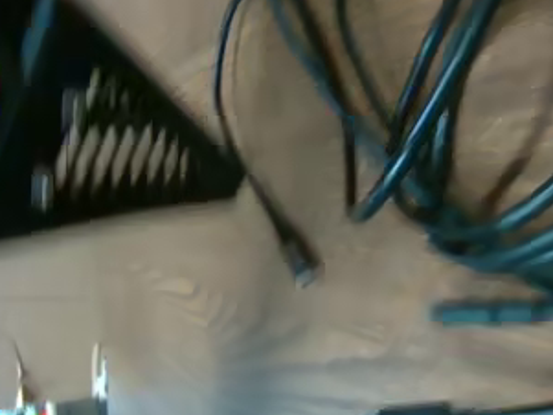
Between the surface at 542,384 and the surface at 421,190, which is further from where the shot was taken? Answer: The surface at 421,190.
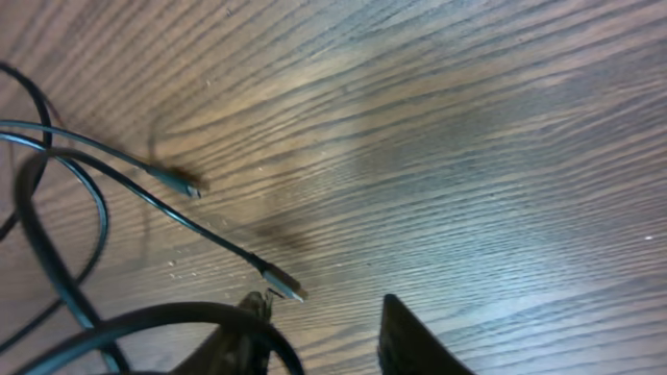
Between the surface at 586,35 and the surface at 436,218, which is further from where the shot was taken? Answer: The surface at 436,218.
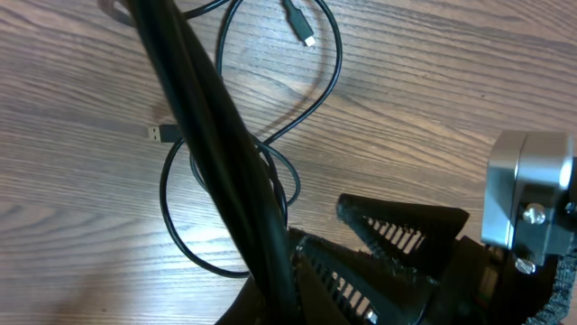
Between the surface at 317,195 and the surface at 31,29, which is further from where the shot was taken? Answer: The surface at 317,195.
